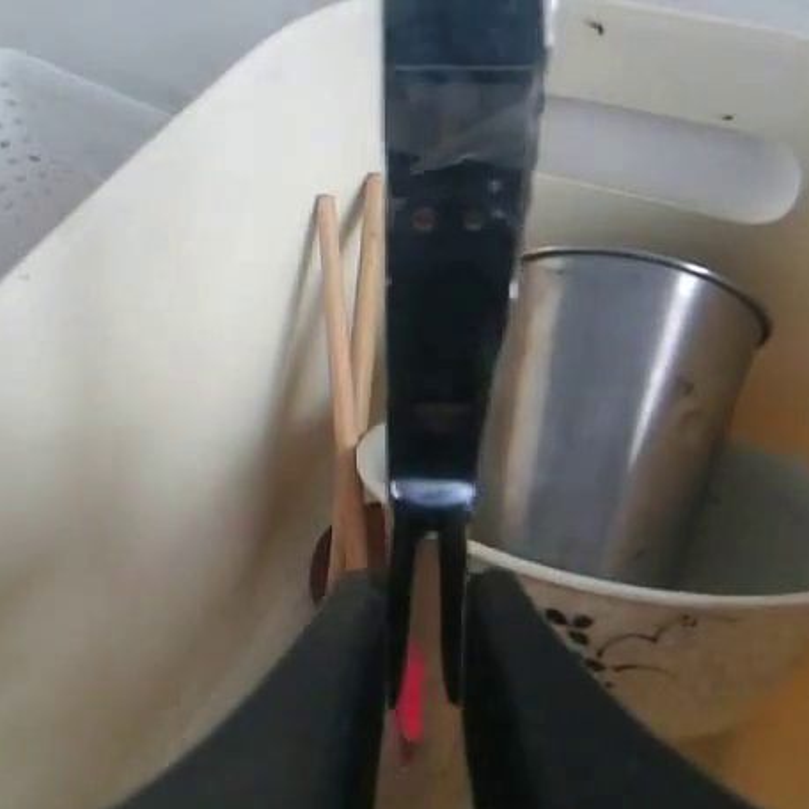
Find the left/right offset of the steel cup @ (612,428) relative to the tips of the gripper.
A) left: 1.8 inches
B) right: 1.8 inches
Answer:
B
pointing at the pale green bowl @ (653,650): required horizontal and vertical move
A) left: 1.7 inches / up: 1.1 inches
B) right: 1.7 inches / down: 1.1 inches
C) right: 1.7 inches / up: 1.1 inches
D) left: 1.7 inches / down: 1.1 inches
Answer:
B
What is the forward (approach-axis) distance from the jaw tips to the steel cup @ (612,428)?
A) 0.7 inches
B) 3.7 inches
C) 1.2 inches
D) 2.1 inches
Answer:
B
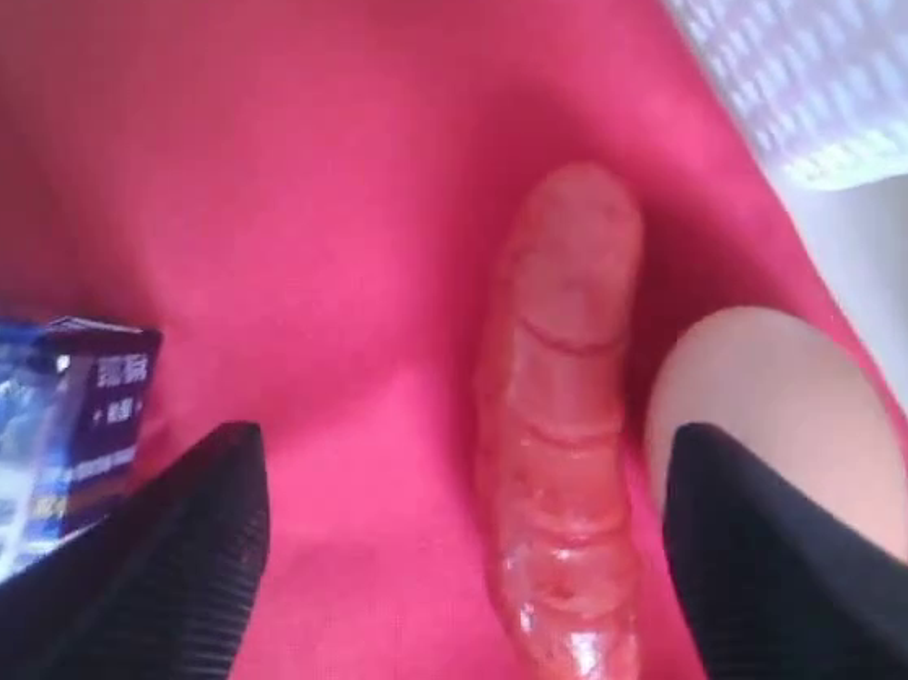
Find the left/right offset of the sausage relative to the tips of the gripper. Measure in inches.
Answer:
Right: 0.6 inches
pointing at the egg: required horizontal and vertical move
A) right: 1.9 inches / up: 0.2 inches
B) left: 1.9 inches / up: 0.2 inches
Answer:
A
What is the forward (approach-axis) distance from the jaw tips to the egg, in inches?
Answer:
0.4 inches
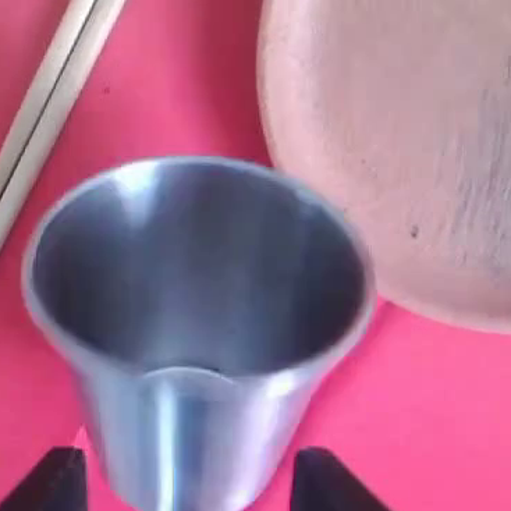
Find the left/right offset of the wooden chopsticks relative to the tips of the gripper.
A) right: 2.0 inches
B) left: 2.0 inches
Answer:
B
pointing at the brown plate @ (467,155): required horizontal and vertical move
A) right: 3.2 inches / up: 1.8 inches
B) left: 3.2 inches / down: 1.8 inches
C) right: 3.2 inches / down: 1.8 inches
D) left: 3.2 inches / up: 1.8 inches
Answer:
A
What is the forward (approach-axis) distance from the jaw tips to the brown plate?
A) 7.8 inches
B) 3.9 inches
Answer:
B
